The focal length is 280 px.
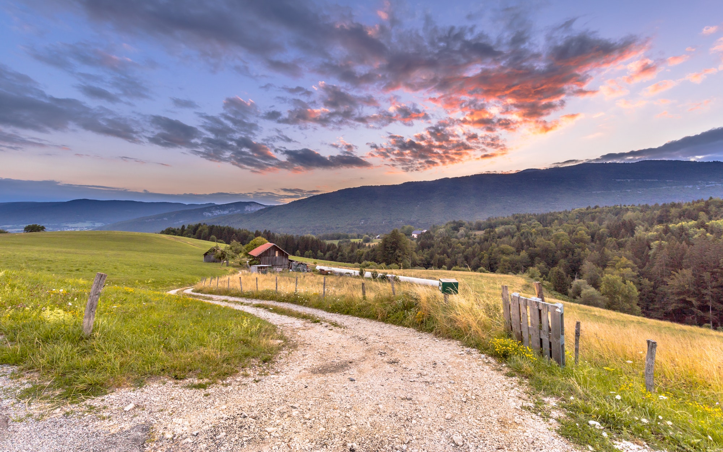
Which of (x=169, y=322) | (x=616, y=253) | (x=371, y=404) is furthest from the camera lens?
(x=616, y=253)

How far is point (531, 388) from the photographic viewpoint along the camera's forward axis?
563cm

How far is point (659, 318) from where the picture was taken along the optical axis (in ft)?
191

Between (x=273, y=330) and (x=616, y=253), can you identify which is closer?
(x=273, y=330)

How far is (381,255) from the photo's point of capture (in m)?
71.9

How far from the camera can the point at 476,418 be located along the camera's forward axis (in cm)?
461

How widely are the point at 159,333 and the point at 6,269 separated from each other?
390 inches

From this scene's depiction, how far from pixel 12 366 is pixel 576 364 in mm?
11652

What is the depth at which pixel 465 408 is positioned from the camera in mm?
4930

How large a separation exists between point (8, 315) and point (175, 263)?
4973 cm

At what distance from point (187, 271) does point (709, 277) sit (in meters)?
92.1

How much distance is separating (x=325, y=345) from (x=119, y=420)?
213 inches

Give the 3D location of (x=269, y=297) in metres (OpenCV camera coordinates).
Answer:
(-6.66, 5.17, 20.25)

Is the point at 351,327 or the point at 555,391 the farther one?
the point at 351,327

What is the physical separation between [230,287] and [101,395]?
2313 centimetres

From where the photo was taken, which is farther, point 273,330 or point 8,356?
point 273,330

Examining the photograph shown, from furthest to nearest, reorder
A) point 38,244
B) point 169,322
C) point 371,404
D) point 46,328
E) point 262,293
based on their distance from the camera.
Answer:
point 38,244
point 262,293
point 169,322
point 46,328
point 371,404

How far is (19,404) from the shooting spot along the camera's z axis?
171 inches

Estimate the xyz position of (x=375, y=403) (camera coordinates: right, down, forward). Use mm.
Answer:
(256, 3263, 5156)

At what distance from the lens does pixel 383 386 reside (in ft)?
19.4

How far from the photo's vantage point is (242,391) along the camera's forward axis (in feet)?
18.2

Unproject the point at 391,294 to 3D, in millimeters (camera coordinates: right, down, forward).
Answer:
(1417, 3232, 13180)

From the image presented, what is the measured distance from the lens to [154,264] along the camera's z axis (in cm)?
4478
